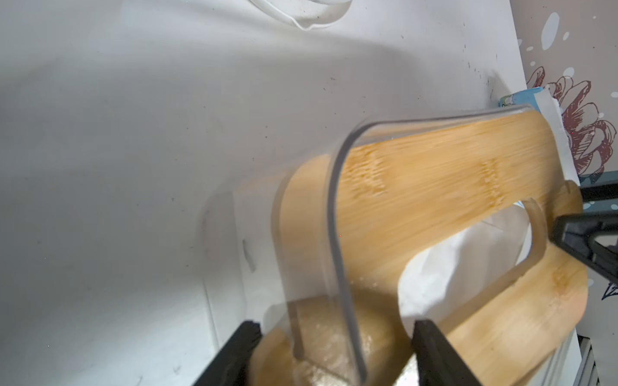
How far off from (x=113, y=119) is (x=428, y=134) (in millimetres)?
132

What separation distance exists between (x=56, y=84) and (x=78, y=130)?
1.8 centimetres

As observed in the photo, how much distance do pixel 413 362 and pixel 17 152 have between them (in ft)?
0.49

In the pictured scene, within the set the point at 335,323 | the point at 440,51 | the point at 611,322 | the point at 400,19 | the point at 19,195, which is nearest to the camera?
the point at 335,323

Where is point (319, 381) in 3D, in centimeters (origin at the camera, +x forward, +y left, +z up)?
(7.3, -0.3, -4.2)

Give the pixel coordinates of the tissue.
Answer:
(460, 269)

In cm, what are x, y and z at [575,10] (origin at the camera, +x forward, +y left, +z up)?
(48.2, -51.8, 33.0)

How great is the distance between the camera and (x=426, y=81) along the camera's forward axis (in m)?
0.29

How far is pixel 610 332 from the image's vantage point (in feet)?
1.70

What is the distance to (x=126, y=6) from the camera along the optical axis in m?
0.14

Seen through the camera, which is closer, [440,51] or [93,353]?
[93,353]

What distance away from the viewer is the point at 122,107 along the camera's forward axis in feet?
0.44

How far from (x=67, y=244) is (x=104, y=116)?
5.0cm

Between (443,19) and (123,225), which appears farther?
(443,19)

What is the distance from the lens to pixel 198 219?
0.489 ft

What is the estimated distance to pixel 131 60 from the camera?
0.450 feet

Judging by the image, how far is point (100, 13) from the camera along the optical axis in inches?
5.18

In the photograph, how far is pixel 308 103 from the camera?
0.19 metres

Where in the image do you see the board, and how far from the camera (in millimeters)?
[447, 178], 105 millimeters
